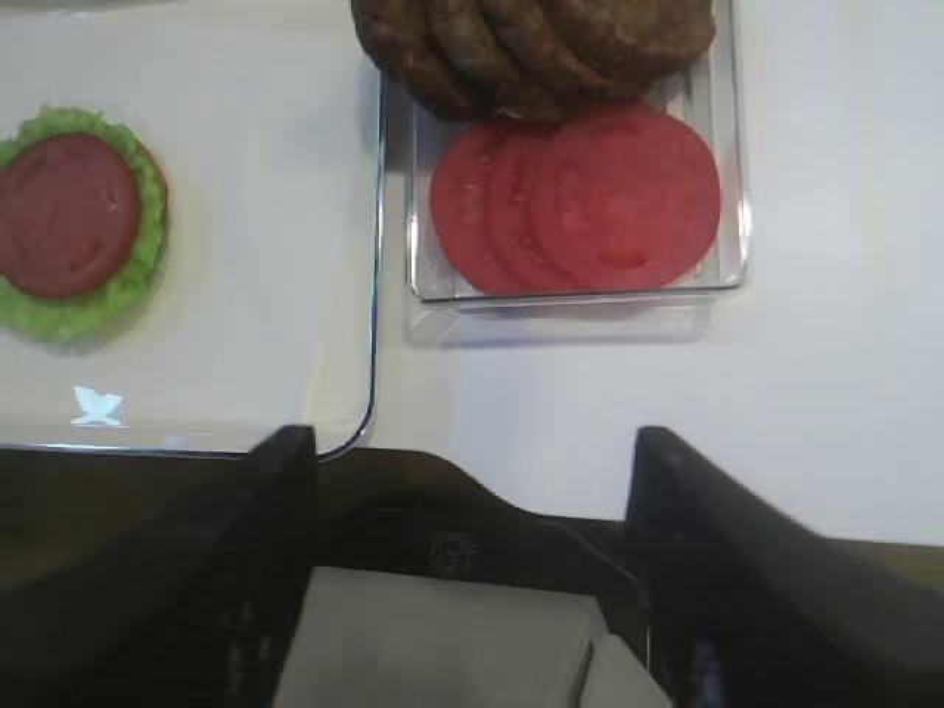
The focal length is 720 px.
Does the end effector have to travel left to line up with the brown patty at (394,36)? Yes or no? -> Yes.
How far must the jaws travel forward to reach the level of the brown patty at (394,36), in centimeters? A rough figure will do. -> 20
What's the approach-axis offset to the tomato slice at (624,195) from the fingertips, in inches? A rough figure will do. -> 8
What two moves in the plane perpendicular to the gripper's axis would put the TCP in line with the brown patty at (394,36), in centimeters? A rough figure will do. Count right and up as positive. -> [-3, 7]
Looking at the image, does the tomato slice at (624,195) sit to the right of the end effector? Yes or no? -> Yes.
